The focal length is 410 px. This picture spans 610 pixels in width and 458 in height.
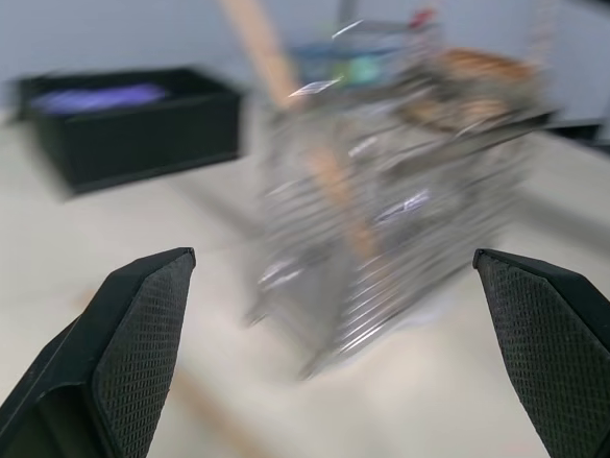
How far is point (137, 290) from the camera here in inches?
2.78

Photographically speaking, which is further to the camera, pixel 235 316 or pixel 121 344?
pixel 235 316

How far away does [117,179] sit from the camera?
38.5cm

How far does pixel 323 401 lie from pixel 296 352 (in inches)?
1.41

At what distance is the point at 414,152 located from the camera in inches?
6.93

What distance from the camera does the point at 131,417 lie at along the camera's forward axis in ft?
0.214

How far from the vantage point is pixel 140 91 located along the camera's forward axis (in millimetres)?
442

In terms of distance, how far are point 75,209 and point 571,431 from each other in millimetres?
378

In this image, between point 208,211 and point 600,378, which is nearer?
point 600,378

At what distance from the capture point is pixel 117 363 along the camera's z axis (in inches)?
2.42

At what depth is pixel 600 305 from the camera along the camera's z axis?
0.223 feet

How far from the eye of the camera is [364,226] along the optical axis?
207 mm

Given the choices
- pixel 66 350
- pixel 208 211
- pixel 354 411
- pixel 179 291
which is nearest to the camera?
pixel 66 350

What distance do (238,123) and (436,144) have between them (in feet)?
0.986

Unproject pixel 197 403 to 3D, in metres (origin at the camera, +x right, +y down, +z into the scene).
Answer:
(-0.056, 0.090, 0.210)

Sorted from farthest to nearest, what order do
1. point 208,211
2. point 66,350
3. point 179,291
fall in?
point 208,211
point 179,291
point 66,350

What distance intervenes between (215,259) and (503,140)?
0.209 m

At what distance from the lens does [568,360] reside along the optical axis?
0.068 meters

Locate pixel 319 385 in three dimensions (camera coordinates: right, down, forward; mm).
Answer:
(8, 88, 231)

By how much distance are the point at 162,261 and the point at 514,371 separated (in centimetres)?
7.7

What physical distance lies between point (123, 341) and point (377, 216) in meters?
0.160

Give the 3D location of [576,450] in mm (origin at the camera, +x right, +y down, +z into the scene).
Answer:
(43, 35, 66)
